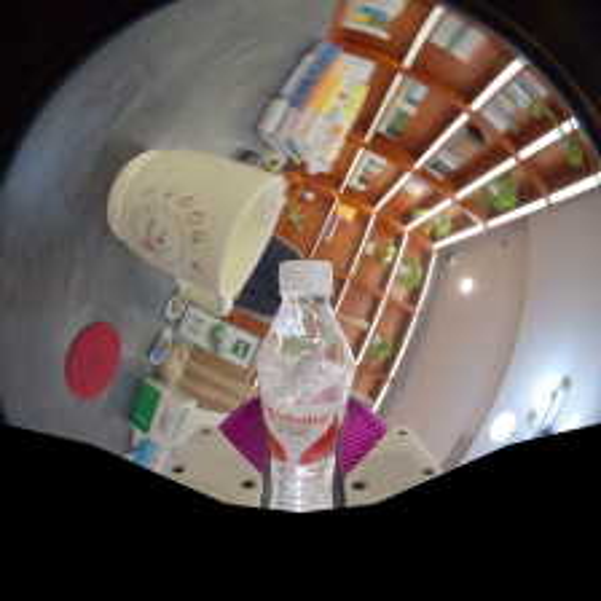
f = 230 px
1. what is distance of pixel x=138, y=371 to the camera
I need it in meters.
0.246 m
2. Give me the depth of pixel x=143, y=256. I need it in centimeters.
12.9 cm
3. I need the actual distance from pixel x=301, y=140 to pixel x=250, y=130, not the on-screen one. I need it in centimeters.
9.1 cm
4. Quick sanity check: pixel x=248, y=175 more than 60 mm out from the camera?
yes
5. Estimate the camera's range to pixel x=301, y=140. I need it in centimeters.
31.1 cm
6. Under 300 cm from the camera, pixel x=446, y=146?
yes
